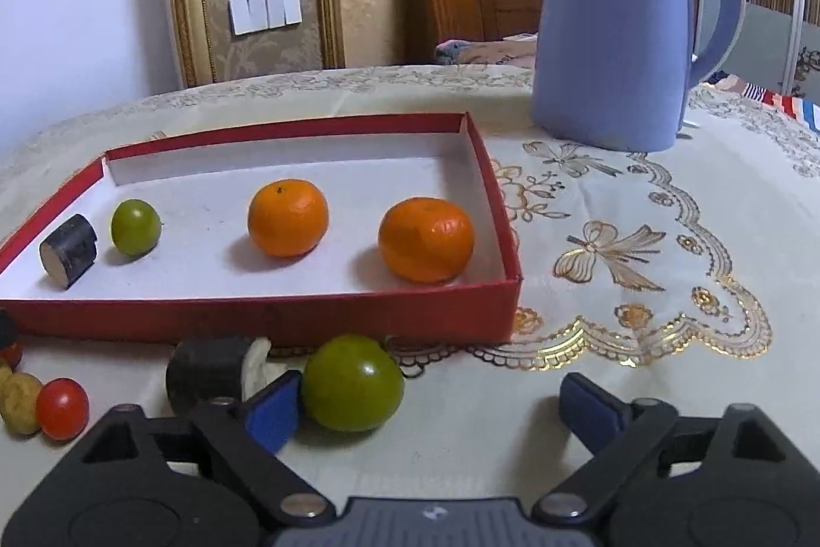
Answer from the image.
In this shot, the vertical image direction of the smooth plastic kettle with respect to the red tray near (203, 281) is up.
Relative to the red tray near (203, 281), the smooth plastic kettle is on the right in the image.
In the photo, the green fruit near (351, 385) appears, relative to the smooth plastic kettle, more to the left.
